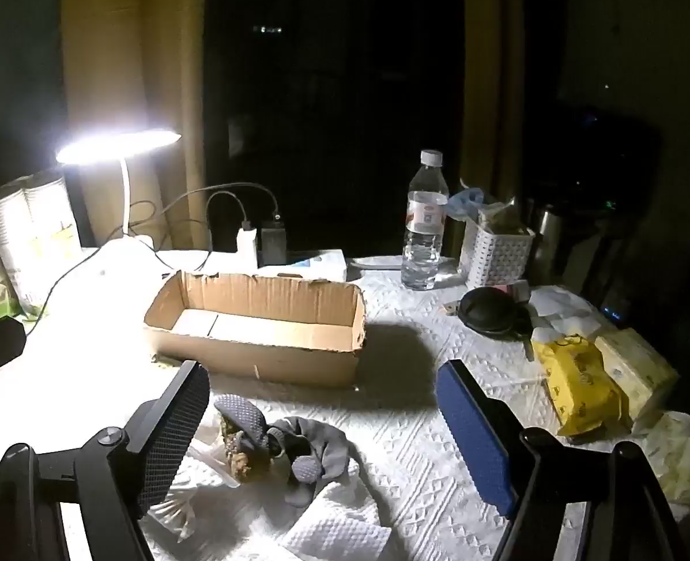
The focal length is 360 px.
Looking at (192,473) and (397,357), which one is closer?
(192,473)

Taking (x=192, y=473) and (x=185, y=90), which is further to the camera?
(x=185, y=90)

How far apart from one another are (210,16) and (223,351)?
62.9 cm

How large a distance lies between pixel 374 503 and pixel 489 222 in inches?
17.10

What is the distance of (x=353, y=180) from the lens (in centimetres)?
90.4

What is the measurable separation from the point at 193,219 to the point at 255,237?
0.273 metres

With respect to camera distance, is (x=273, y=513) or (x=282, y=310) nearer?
(x=273, y=513)

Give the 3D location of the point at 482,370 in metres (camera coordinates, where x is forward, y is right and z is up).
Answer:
(0.428, 0.179, -0.117)

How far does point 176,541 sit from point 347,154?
858mm

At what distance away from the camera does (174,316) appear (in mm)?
456

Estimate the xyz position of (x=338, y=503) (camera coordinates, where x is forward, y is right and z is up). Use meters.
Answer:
(0.238, -0.003, -0.174)

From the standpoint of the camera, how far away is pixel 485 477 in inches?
3.07

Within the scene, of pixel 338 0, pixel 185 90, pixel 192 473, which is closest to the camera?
pixel 192 473

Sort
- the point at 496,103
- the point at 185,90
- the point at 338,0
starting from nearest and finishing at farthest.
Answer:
the point at 185,90
the point at 338,0
the point at 496,103

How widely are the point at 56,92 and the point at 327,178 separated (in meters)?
0.672

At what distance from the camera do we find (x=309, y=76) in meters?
0.725

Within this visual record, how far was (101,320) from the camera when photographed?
1.453 feet

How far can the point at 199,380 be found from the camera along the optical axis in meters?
0.106

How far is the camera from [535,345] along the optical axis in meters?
0.418

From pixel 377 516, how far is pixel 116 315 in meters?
0.454

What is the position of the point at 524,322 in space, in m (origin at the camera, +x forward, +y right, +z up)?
(0.487, 0.271, -0.064)

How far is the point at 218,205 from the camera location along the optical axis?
2.457 feet

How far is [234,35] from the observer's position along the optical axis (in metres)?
0.592
